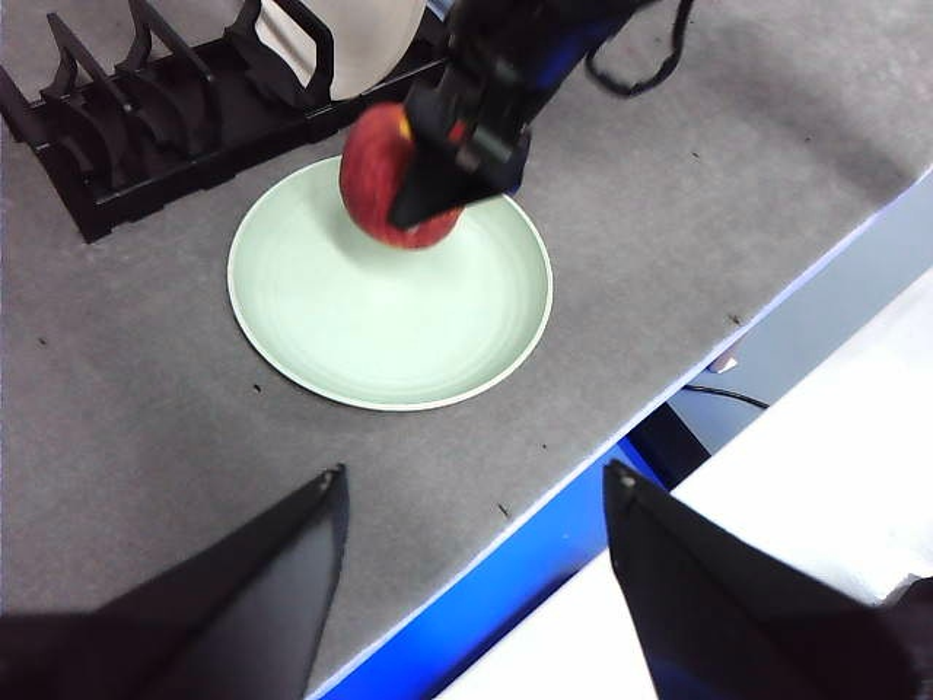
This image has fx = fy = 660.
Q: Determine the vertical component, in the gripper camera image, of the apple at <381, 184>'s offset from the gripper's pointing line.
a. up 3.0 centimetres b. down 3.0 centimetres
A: a
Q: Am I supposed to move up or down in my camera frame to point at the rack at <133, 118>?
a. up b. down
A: a
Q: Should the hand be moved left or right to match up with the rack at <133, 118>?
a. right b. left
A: b
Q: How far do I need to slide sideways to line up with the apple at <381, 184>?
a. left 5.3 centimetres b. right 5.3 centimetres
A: a
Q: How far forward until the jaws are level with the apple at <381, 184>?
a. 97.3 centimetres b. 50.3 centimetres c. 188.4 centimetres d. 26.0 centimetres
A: d
